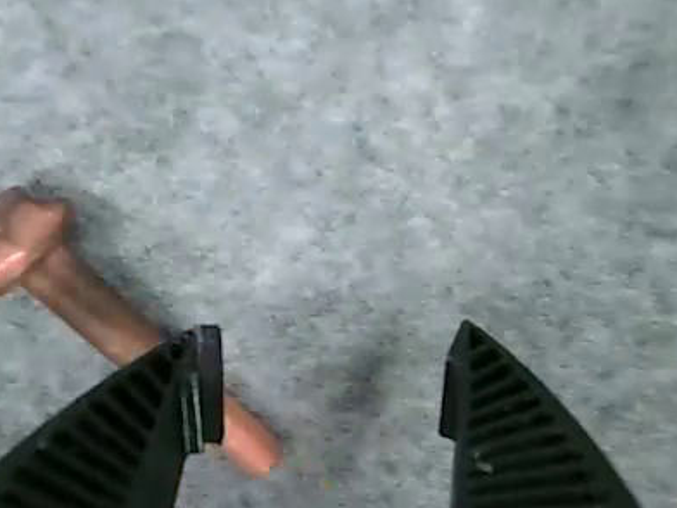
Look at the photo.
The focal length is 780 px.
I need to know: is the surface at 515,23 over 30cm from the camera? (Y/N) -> N
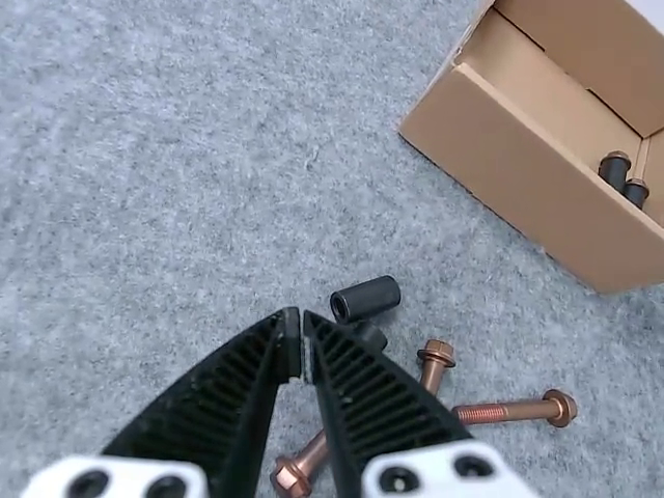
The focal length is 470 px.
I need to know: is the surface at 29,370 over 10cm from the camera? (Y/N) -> Y
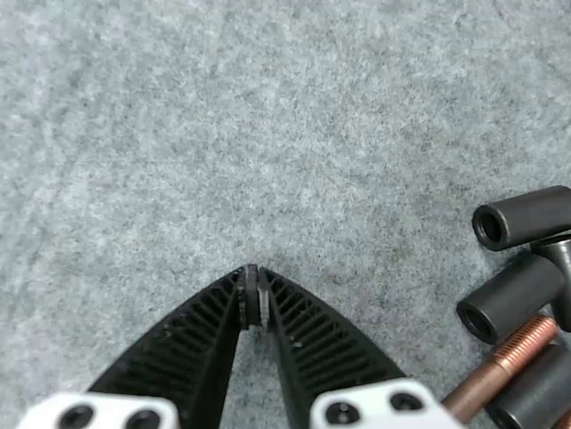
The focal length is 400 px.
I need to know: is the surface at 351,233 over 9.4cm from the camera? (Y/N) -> Y
